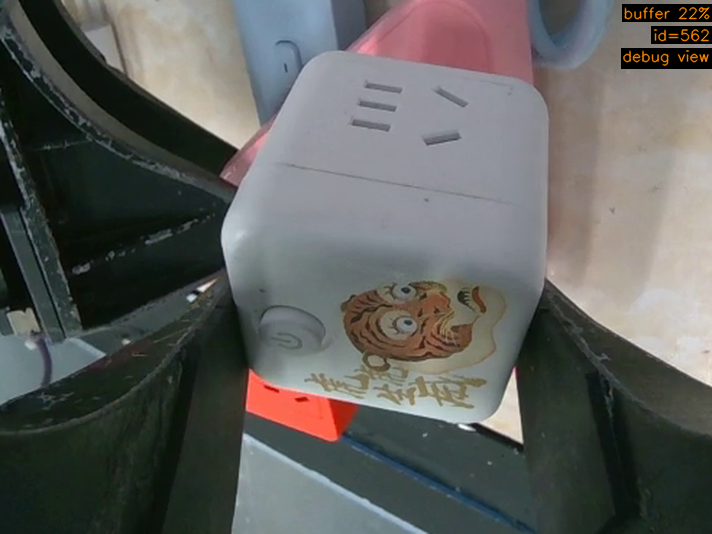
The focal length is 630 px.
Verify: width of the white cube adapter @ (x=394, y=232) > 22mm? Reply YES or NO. YES
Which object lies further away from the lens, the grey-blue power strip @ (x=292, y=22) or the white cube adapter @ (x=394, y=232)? the grey-blue power strip
